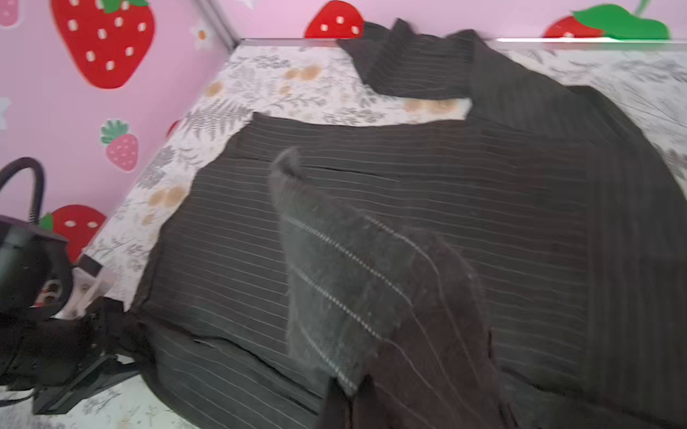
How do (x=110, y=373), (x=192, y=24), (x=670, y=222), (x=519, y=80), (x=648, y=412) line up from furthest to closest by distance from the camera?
(x=192, y=24), (x=519, y=80), (x=110, y=373), (x=670, y=222), (x=648, y=412)

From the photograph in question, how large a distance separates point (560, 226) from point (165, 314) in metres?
0.476

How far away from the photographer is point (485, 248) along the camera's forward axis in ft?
1.281

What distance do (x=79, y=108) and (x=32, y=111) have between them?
0.212 feet

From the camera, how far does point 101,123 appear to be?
65.3 centimetres

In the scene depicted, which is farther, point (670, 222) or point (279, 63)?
point (279, 63)

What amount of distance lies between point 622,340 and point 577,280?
0.054 meters

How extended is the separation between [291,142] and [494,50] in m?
0.326

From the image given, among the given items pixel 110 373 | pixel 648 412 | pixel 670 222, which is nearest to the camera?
pixel 648 412

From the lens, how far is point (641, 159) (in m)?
0.373

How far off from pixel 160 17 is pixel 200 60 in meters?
0.111

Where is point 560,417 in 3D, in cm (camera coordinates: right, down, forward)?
(17.6, 15.2, 30.5)

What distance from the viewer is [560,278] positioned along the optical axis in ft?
1.143

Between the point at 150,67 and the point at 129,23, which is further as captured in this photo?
the point at 150,67

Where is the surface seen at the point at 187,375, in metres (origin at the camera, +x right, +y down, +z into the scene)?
(-0.175, 0.167, 0.432)

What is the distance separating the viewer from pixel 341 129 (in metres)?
0.549

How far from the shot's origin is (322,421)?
0.079 m

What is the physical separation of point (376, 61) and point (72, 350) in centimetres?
50.3

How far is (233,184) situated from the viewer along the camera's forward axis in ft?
1.872

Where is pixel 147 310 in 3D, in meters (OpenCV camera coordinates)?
(-0.258, 0.116, 0.502)

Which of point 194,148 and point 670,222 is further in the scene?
point 194,148

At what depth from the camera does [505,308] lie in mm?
356

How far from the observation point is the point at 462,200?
42.1 cm
